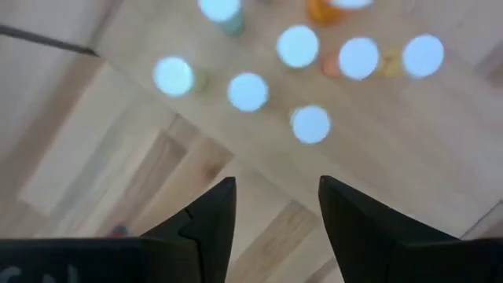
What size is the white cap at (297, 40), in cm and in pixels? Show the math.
Real span ≈ 2.7 cm
Endpoints: (297, 25), (297, 67)
Apparent span = 67 - 25 = 42 px
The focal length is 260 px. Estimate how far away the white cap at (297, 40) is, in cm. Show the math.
Distance from the camera = focal length × real span / apparent span = 260 × 2.7 / 42 = 16.7 cm
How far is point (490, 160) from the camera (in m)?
0.24
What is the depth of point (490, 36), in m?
0.26
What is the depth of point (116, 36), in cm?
23.1
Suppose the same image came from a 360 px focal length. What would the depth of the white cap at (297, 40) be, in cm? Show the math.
Distance from the camera = focal length × real span / apparent span = 360 × 2.7 / 42 = 23.1 cm
